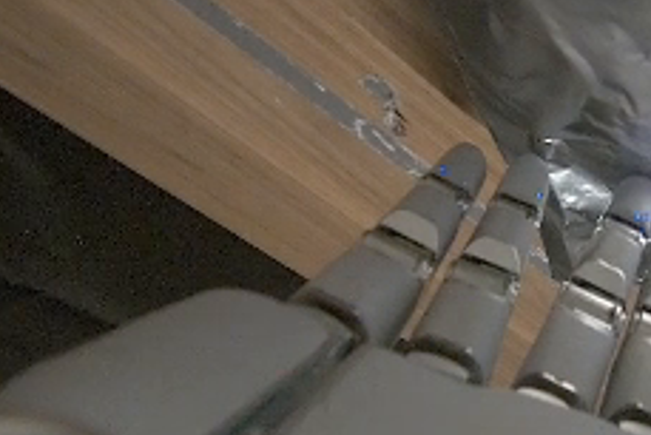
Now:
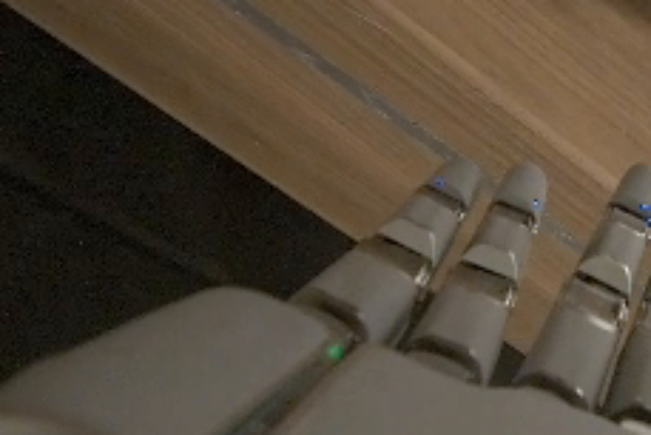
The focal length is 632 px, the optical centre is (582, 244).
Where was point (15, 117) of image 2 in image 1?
out of view
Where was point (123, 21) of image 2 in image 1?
out of view
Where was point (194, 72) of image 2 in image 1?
out of view
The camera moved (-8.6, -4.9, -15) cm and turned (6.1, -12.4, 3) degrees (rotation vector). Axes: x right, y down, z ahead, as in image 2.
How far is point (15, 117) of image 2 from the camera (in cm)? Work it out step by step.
Match in image 1: out of view, so can't triangulate
Depth by eye ≈ 53.5 cm
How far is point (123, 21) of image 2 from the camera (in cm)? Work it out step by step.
Match in image 1: out of view, so can't triangulate
Depth by eye ≈ 44.0 cm
